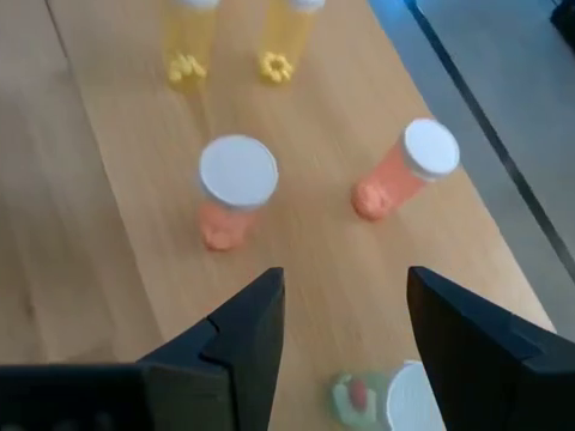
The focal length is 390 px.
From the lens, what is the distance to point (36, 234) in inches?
11.97

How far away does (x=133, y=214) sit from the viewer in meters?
0.179

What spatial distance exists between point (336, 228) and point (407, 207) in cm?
4.8

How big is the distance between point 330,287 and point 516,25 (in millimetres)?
2453

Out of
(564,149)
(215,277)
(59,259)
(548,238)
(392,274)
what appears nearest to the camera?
(215,277)

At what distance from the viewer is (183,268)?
17.6cm

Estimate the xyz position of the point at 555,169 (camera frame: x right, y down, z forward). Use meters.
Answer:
(1.236, -0.213, 1.696)

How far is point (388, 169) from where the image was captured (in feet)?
0.579

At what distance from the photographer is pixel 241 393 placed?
0.064 meters

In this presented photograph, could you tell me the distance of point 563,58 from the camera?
2.029 metres

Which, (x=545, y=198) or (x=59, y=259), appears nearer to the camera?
(x=59, y=259)

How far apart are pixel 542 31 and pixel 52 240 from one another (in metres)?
2.606

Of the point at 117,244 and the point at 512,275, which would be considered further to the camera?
the point at 117,244

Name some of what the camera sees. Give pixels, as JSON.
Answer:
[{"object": "green bottle", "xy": [386, 401]}]

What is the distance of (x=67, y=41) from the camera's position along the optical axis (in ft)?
0.665

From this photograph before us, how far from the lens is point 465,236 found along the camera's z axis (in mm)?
227

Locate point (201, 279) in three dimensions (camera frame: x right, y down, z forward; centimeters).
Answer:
(-3.8, 2.9, 17.7)

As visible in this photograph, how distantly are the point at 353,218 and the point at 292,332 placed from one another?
70 mm
